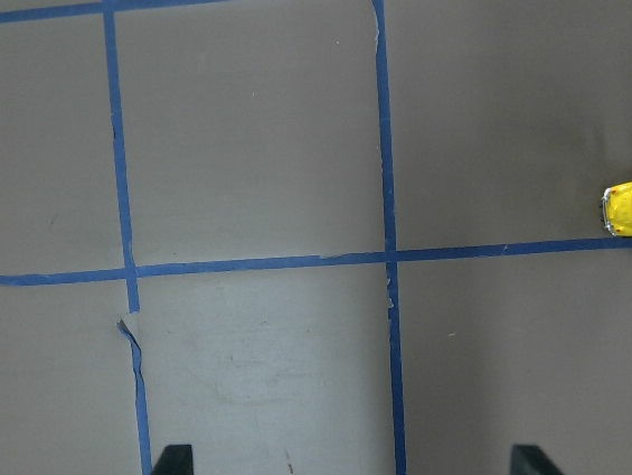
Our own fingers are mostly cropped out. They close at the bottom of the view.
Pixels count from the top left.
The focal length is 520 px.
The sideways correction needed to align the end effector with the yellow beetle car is 25.5cm right.
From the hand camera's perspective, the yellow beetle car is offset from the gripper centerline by 8.4cm up.
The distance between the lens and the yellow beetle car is 42.7cm.
